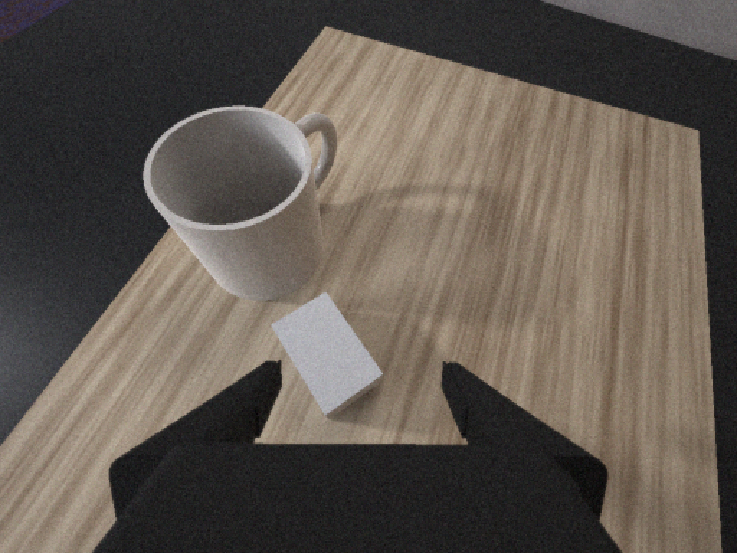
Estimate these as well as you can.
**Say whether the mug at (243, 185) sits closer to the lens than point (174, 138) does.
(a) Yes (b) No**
(b)

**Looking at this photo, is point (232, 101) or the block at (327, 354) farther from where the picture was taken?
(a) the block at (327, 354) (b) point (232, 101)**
(b)

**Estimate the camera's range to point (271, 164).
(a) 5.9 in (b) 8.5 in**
(b)

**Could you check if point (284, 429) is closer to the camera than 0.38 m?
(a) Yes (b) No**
(a)

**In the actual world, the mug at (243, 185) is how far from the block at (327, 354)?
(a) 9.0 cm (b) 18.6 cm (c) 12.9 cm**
(c)

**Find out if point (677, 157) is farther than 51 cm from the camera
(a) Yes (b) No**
(b)

